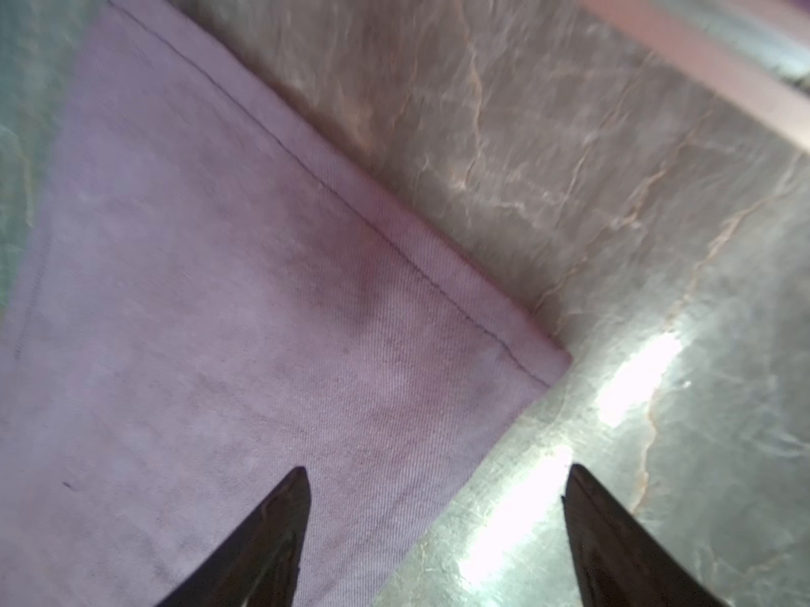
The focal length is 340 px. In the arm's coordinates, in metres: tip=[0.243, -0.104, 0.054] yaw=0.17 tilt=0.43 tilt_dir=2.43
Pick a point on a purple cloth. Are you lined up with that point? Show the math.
Purple cloth: at (247, 325)
Where the gripper would land: (458, 417)
Gap right in the picture ≈ -0.095 m
Gap up in the picture ≈ 0.031 m
Picture right, in the arm's axes = (cos(yaw), sin(yaw)) = (cos(0.17), sin(0.17)) = (0.986, 0.169)
Picture up, in the arm's axes = (-sin(yaw), cos(yaw)) = (-0.169, 0.986)
Move = gap right × picture right + gap up × picture up = -0.095 × (0.986, 0.169) + 0.031 × (-0.169, 0.986) = (-0.099, 0.015) m
Target = tip + move = (0.243, -0.104) + (-0.099, 0.015) = (0.144, -0.089) m
Length of the move = √((-0.099)² + 0.015²) = 0.100 m
Lined up (within 0.02 m)? 0.100 ≥ 0.02, so no
